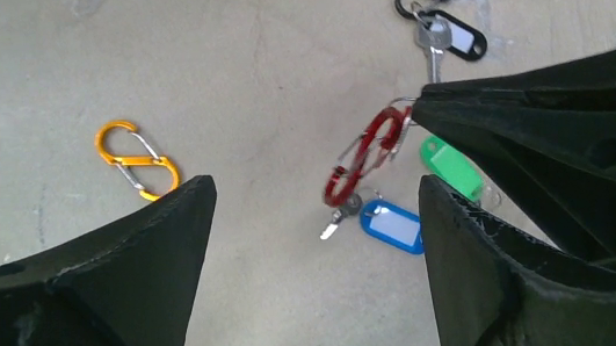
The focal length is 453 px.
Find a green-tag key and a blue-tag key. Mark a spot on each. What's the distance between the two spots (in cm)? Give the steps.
Green-tag key: at (449, 164), depth ~ 28.2 cm
Blue-tag key: at (391, 225), depth ~ 26.7 cm
Difference in the image plane ~ 5.1 cm
Depth difference = 28.2 - 26.7 = 1.5 cm
Distance = sqrt(difference in the image plane**2 + depth difference**2) = sqrt(5.1**2 + 1.5**2) = 5.3 cm
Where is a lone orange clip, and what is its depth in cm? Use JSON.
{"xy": [136, 159], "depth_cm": 23.9}
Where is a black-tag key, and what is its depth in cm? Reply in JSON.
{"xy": [446, 38], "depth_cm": 29.5}
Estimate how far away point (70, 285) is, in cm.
6.7
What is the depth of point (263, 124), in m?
0.262
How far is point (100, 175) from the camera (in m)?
0.237
